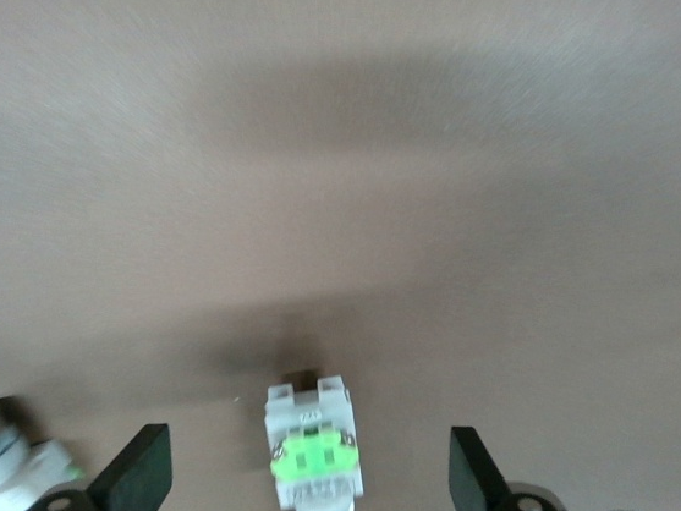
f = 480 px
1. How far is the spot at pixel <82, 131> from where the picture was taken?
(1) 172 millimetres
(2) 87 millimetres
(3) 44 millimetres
1
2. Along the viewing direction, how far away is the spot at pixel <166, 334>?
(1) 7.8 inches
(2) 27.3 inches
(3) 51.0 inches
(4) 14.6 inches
1
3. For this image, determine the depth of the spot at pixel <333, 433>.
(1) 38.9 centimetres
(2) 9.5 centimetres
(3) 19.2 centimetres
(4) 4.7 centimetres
3
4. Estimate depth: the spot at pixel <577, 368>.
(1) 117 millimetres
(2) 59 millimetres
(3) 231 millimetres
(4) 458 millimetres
3
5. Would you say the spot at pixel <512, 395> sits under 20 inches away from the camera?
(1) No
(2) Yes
2
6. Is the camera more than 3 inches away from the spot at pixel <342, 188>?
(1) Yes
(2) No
1
